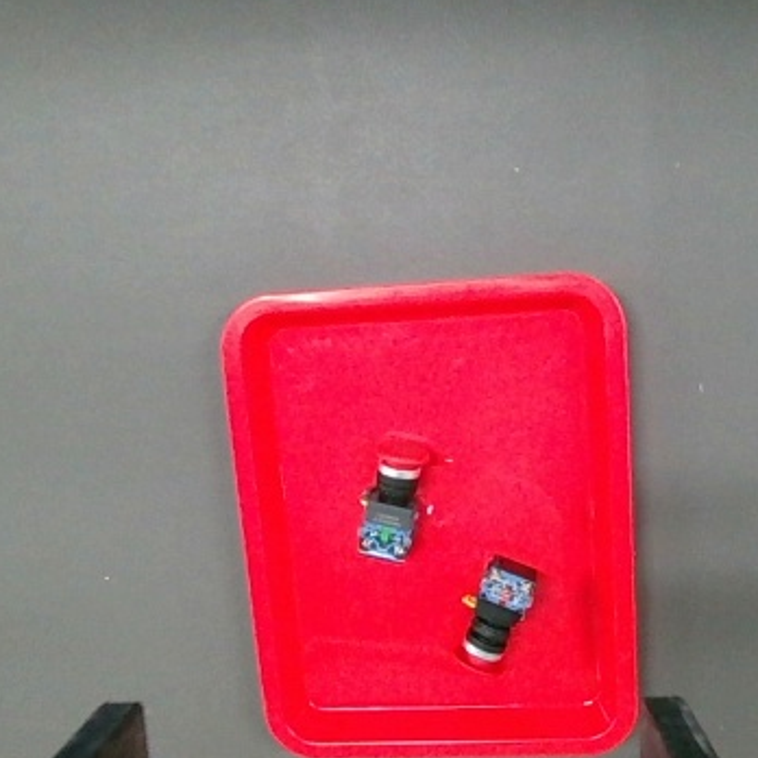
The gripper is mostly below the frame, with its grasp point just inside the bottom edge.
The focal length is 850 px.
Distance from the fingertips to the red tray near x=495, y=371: 425 mm.
